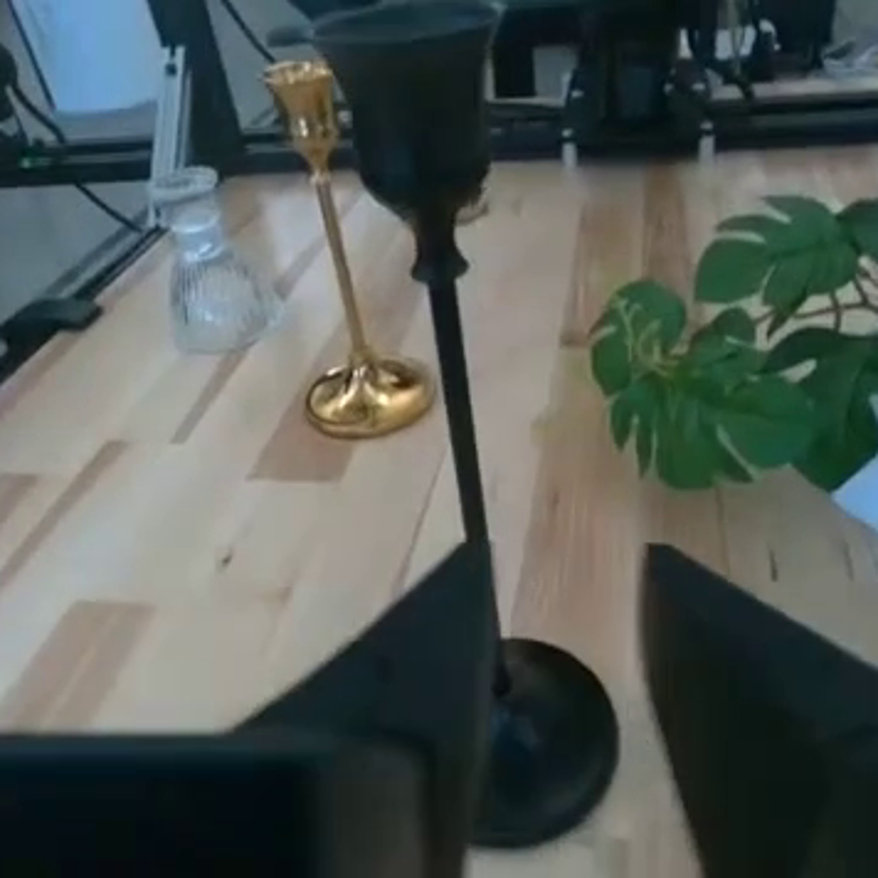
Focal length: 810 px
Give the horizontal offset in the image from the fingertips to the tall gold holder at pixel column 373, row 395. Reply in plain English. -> The TCP must translate sideways to align with the tall gold holder at pixel column 373, row 395, by 7.1cm to the left.
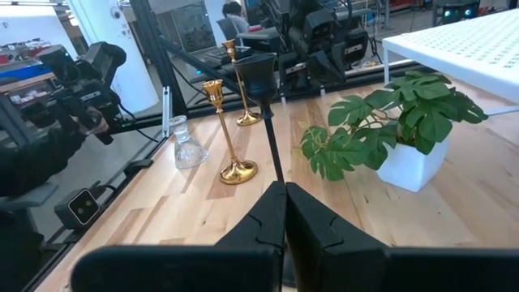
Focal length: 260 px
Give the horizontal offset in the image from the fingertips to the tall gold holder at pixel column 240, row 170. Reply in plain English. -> The TCP must translate sideways to align with the tall gold holder at pixel column 240, row 170, by 4.6cm to the left.
